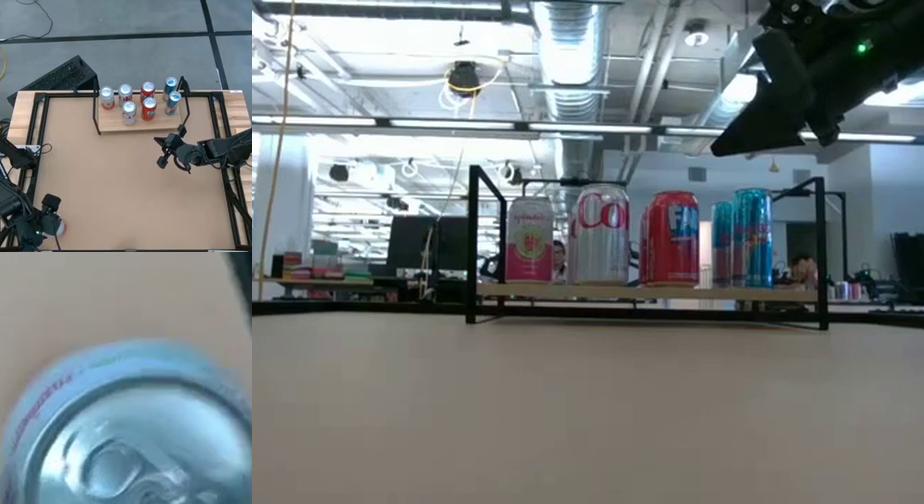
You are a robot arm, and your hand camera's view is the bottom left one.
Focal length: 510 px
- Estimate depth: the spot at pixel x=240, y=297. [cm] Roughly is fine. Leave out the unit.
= 27
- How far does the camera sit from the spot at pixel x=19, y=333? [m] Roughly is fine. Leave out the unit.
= 0.24
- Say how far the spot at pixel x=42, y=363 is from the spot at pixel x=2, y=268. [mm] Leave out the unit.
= 47
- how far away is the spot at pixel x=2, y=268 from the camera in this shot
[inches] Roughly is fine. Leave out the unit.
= 9
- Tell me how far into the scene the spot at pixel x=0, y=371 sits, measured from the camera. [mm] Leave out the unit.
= 235
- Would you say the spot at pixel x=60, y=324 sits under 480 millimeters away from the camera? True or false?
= True.
